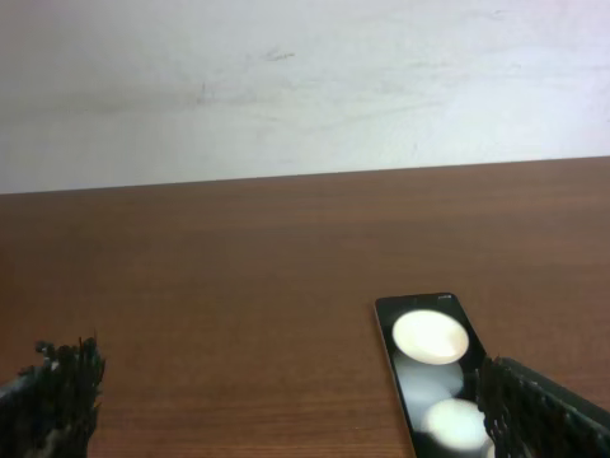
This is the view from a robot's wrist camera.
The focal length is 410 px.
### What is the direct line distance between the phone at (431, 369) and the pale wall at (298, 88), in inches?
16.1

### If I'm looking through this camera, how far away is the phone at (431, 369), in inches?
11.7

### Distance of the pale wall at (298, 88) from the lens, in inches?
22.3

